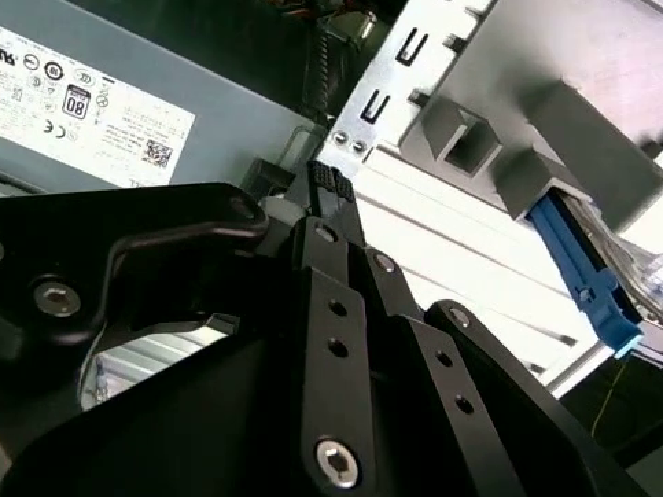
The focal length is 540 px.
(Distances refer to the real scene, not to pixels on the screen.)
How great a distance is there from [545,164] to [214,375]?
32.3 centimetres

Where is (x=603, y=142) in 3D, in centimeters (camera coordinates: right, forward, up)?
(13.8, 28.5, 5.4)

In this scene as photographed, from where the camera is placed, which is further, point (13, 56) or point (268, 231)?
point (13, 56)

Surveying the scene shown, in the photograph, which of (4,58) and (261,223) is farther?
(4,58)

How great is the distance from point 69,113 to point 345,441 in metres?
0.18

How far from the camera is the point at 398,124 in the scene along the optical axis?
36.7 cm

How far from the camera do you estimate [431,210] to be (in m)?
0.41

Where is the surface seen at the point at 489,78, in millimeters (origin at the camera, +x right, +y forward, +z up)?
(99, 346, 107)

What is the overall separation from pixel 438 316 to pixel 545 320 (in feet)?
1.26

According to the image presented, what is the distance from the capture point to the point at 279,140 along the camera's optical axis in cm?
20.3

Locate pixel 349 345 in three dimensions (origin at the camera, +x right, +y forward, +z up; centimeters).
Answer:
(0.3, 8.8, -1.5)

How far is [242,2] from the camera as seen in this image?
0.915ft

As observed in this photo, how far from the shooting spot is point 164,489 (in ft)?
0.20

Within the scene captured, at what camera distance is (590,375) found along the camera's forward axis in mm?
1644

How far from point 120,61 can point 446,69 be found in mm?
224

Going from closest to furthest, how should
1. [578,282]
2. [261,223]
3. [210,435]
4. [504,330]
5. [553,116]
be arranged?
[210,435] < [261,223] < [578,282] < [553,116] < [504,330]

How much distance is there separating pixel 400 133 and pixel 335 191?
0.754 ft

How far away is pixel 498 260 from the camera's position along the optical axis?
433 millimetres

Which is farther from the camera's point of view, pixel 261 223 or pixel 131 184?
pixel 131 184

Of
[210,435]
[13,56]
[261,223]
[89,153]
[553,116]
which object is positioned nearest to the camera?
[210,435]

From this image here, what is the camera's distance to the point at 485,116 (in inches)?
14.15

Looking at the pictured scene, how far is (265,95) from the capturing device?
0.639 ft
